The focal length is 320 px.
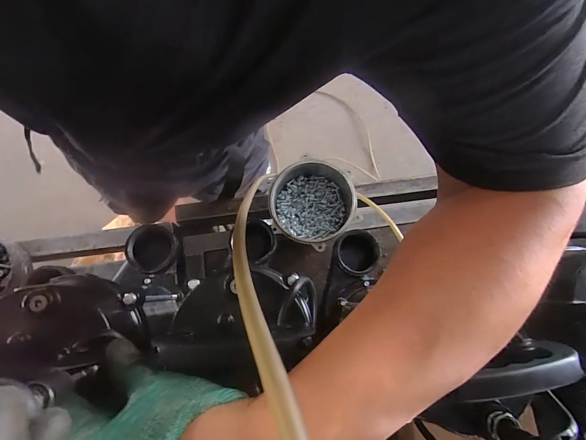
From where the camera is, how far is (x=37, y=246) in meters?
0.58

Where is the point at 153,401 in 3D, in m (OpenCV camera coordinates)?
(-0.080, 0.103, 0.180)

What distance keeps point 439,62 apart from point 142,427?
265mm

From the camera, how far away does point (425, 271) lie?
0.19 m

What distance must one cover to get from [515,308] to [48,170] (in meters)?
1.96

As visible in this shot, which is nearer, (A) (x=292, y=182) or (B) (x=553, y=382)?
(B) (x=553, y=382)

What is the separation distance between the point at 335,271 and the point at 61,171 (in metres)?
1.67

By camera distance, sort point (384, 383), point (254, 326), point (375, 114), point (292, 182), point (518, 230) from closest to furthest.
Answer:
1. point (254, 326)
2. point (384, 383)
3. point (518, 230)
4. point (292, 182)
5. point (375, 114)

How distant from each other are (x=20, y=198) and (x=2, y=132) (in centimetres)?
29.9

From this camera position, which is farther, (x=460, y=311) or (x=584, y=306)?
(x=584, y=306)

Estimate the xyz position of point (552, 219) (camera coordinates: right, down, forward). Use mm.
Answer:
(148, -1, 180)

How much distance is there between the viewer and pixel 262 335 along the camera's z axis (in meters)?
0.13

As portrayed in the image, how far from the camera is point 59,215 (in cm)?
157.4

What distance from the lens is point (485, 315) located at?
16.8cm

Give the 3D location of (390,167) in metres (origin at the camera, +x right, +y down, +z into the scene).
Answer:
(0.318, -0.171, 1.034)

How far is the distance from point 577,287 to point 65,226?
1.91 m

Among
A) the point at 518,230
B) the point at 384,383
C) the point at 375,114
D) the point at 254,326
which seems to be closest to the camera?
the point at 254,326

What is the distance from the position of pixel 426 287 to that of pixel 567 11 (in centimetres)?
15.9

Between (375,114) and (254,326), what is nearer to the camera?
(254,326)

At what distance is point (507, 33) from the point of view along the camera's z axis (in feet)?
0.52

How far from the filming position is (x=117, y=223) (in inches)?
45.48

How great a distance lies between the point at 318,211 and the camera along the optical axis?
0.60m

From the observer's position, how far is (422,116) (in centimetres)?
21.6
